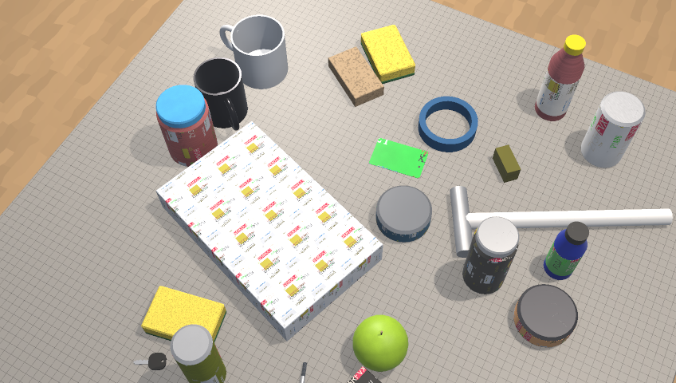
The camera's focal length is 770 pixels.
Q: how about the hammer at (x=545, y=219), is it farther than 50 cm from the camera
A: Yes.
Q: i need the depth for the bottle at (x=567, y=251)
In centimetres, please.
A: 107.0
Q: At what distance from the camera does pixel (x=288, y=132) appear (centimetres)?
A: 128.1
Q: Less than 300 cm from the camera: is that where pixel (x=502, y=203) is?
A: Yes.
